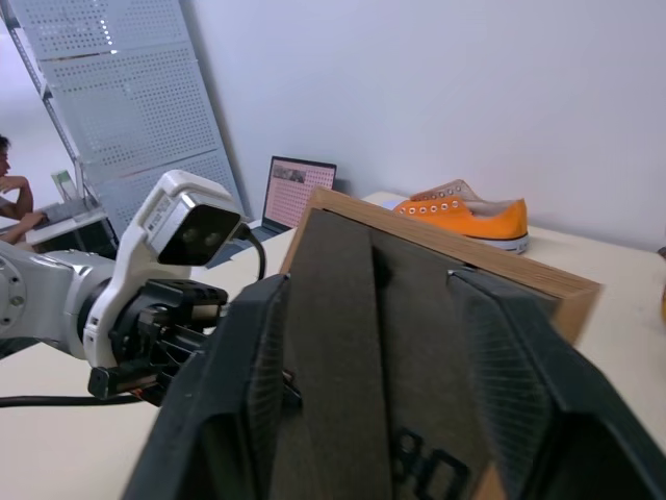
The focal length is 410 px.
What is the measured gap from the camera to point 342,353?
0.180m

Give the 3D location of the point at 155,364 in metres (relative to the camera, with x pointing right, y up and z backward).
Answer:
(-0.091, -0.059, -0.212)

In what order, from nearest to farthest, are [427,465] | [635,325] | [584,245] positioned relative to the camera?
[427,465] → [635,325] → [584,245]

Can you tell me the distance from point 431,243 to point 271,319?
0.338 feet

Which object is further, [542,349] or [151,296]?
[151,296]

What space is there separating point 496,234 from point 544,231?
0.412 ft

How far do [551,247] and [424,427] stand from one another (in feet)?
1.692

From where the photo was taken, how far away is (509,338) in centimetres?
7.1

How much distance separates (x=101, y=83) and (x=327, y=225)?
1.389m

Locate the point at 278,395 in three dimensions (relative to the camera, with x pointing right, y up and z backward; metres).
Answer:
(-0.009, -0.026, -0.074)

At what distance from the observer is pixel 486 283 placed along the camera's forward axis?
0.297 feet

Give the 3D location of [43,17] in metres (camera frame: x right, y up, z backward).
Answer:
(-0.831, 0.674, -1.164)

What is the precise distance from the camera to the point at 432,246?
0.165 metres

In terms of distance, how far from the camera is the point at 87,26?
1.217 m

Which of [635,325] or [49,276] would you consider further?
[635,325]

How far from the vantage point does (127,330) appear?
0.731 ft

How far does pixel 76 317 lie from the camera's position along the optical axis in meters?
0.249

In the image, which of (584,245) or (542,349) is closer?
(542,349)

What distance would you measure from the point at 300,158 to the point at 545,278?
0.937 metres

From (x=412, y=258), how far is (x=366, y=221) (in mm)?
30

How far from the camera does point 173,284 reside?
0.761 ft

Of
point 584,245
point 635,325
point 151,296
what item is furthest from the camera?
point 584,245

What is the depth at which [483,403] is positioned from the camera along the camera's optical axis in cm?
8.1
